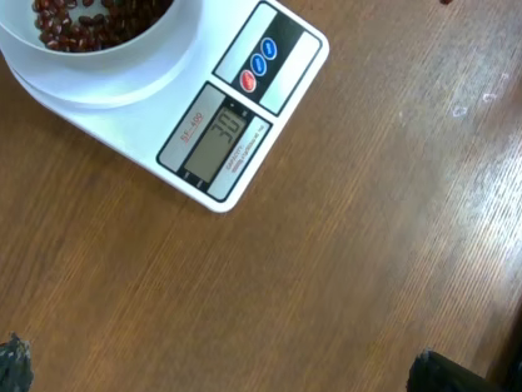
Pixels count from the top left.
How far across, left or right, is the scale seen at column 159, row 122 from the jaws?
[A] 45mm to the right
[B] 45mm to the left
[B] 45mm to the left
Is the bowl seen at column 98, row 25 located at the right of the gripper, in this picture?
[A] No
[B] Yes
[A] No
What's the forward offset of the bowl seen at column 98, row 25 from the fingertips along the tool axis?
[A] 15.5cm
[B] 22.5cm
[B] 22.5cm
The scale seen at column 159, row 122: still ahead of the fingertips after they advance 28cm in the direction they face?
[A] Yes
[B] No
[B] No
